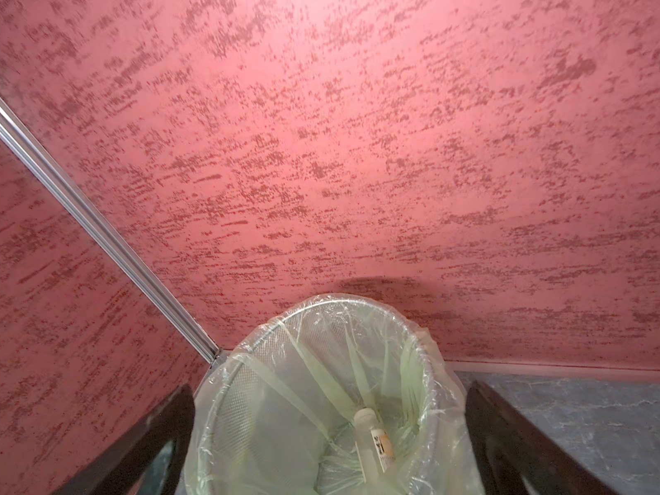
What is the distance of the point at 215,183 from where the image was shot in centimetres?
46.3

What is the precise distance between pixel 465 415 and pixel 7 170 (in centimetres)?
79.5

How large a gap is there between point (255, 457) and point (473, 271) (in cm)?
39.8

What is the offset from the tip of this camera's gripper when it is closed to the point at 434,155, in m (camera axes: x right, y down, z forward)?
(0.131, -0.154, 0.245)

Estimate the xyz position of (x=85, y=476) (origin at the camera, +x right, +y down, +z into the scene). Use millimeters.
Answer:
(-54, 47, 61)

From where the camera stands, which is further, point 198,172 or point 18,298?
point 18,298

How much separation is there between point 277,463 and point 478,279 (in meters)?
0.395

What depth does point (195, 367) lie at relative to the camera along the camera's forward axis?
827 mm

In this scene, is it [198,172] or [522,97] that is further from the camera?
[198,172]

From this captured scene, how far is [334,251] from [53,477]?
26.42 inches

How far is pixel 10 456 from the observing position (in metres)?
0.484

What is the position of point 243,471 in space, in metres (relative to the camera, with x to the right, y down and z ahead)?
(-0.107, 0.260, 0.350)

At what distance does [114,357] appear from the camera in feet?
2.104

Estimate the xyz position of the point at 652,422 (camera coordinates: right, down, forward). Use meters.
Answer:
(0.459, 0.233, 0.408)

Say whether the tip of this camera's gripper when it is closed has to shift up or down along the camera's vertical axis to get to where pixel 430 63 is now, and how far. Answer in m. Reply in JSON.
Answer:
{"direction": "up", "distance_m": 0.227}

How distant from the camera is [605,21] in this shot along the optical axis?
238 mm

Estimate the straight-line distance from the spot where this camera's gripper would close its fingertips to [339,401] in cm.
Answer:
45.6

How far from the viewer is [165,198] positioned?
521 millimetres

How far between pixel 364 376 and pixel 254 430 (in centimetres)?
18.7

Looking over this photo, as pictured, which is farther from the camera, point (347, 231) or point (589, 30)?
point (347, 231)

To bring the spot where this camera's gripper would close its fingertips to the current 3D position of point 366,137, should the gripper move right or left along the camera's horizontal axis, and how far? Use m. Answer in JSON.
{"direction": "right", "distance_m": 0.048}

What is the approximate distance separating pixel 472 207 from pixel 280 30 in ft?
1.007

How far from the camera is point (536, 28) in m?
0.250

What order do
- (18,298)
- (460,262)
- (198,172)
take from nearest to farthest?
(460,262) < (198,172) < (18,298)

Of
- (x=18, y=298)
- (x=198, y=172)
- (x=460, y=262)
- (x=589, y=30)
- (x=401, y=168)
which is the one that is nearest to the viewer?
(x=589, y=30)

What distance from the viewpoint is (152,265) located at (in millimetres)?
687

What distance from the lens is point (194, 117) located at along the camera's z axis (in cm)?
39.5
